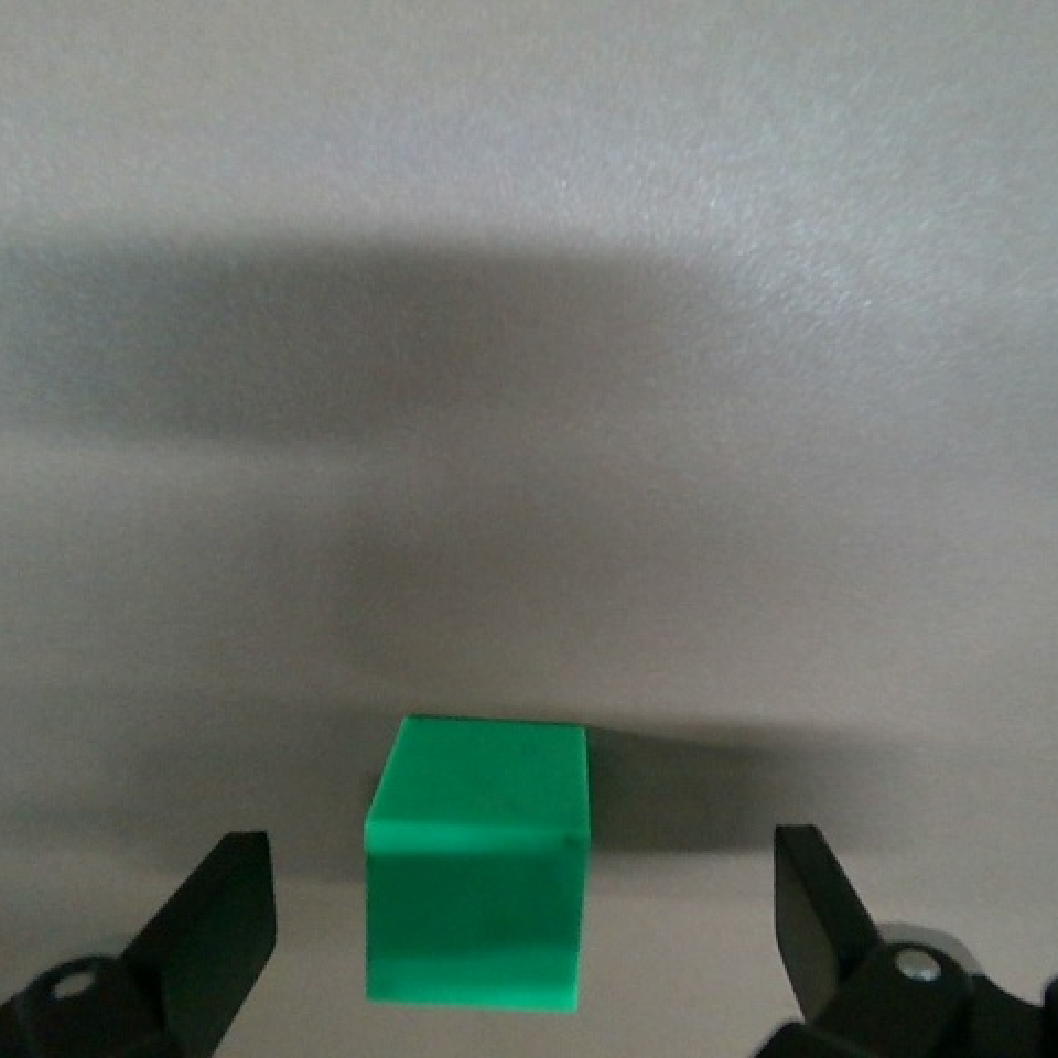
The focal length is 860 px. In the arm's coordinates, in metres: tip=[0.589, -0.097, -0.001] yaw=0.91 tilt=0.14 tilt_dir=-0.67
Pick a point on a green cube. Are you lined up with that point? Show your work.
Green cube: pixel (479, 814)
Spot straight below the gripper: (524, 842)
Gap right in the image ≈ -0.006 m
Gap up in the image ≈ 0.021 m
Image right, in the arm's axes = (cos(yaw), sin(yaw)) = (cos(0.91), sin(0.91)) = (0.614, 0.790)
Image up, in the arm's axes = (-sin(yaw), cos(yaw)) = (-0.790, 0.614)
Move = gap right * image right + gap up * image up = -0.006 * (0.614, 0.790) + 0.021 * (-0.790, 0.614) = (-0.020, 0.008) m
Target = tip + move = (0.589, -0.097) + (-0.020, 0.008) = (0.569, -0.089) m
Distance to move = sqrt((-0.020)^2 + 0.008^2) = 0.022 m
Lined up (within 0.02 m)? 0.022 >= 0.02, so no
